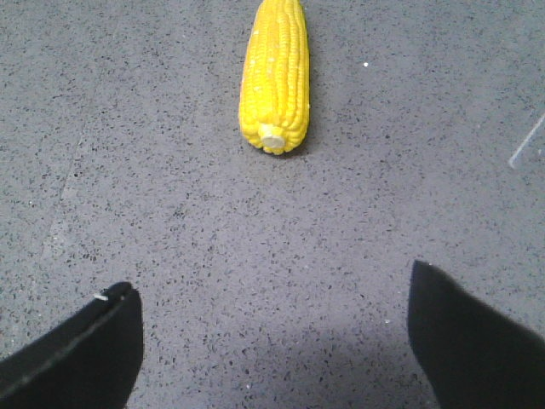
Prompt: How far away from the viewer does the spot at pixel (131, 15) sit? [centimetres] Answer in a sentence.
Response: Seen from the camera, the spot at pixel (131, 15) lies at a depth of 40.0 centimetres.

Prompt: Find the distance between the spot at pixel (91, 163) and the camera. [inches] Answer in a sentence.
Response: The spot at pixel (91, 163) is at a depth of 12.2 inches.

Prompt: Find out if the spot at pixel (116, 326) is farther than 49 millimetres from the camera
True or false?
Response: true

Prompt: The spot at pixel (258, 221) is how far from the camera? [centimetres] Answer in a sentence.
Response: The spot at pixel (258, 221) appears at a camera distance of 28.7 centimetres.

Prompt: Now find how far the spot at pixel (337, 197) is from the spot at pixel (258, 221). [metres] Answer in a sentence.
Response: The spot at pixel (337, 197) lies at a distance from the spot at pixel (258, 221) of about 0.059 metres.

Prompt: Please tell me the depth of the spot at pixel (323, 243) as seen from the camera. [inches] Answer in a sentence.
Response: The camera sees the spot at pixel (323, 243) at a depth of 11.0 inches.

